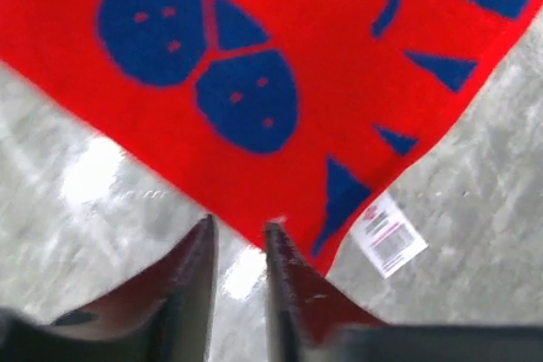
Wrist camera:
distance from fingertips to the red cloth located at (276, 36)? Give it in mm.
127 millimetres
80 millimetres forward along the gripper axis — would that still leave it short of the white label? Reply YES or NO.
NO
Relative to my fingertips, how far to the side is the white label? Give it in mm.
75 millimetres to the right
